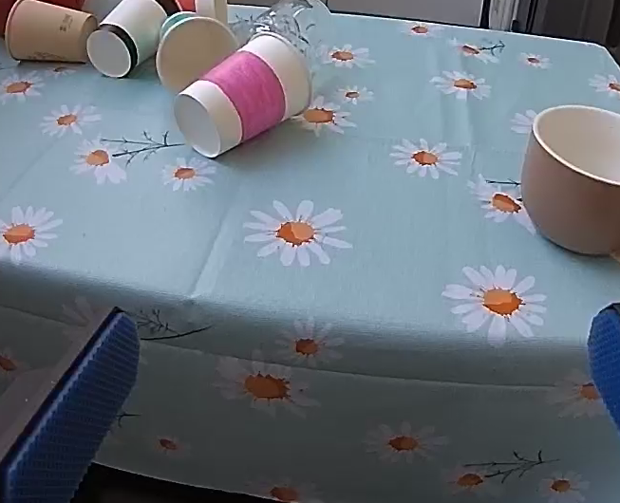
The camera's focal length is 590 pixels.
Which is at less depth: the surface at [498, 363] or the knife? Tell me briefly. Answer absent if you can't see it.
absent
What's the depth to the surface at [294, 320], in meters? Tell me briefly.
Looks like 0.317m.
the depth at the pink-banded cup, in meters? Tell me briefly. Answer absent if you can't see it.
That's 0.408m.
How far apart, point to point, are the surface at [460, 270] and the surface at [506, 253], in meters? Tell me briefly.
Roughly 0.037m.
